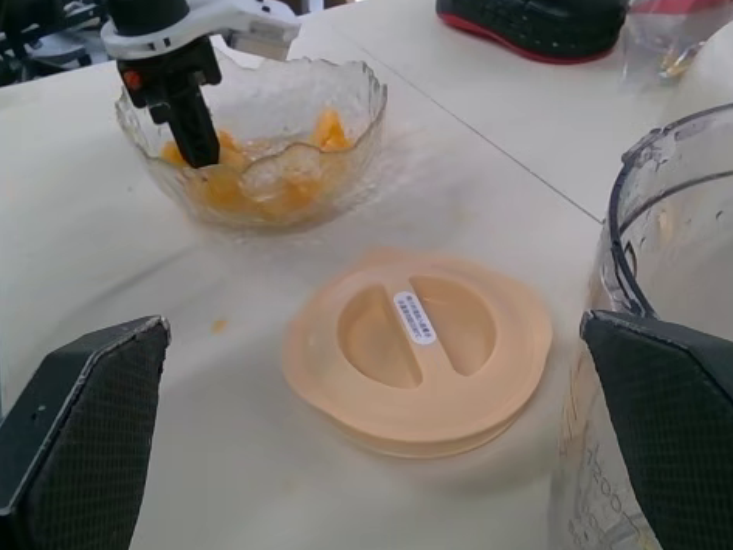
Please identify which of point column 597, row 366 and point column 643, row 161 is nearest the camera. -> Pretty sure it's point column 597, row 366.
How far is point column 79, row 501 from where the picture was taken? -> It's roughly 2.5 in from the lens.
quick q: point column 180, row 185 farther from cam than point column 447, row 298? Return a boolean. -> True
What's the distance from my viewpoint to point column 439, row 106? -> It's 21.7 in away.
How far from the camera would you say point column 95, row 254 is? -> Approximately 16.4 in.
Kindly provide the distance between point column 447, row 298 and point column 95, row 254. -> Looks like 9.8 in.
